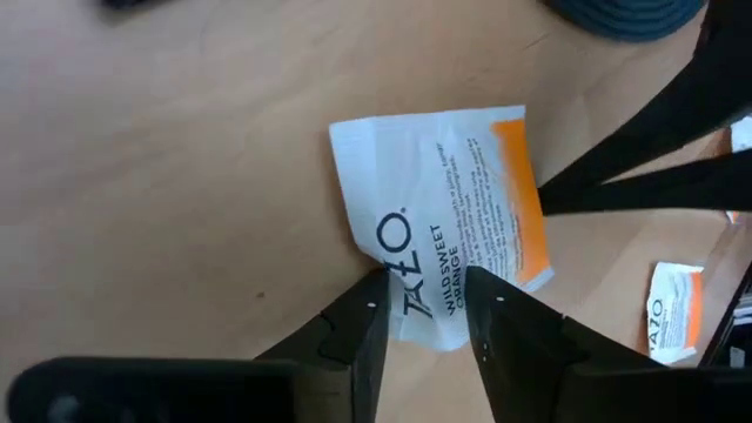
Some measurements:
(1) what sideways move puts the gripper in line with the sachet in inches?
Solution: right 0.3 inches
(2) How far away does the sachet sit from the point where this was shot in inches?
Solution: about 3.8 inches
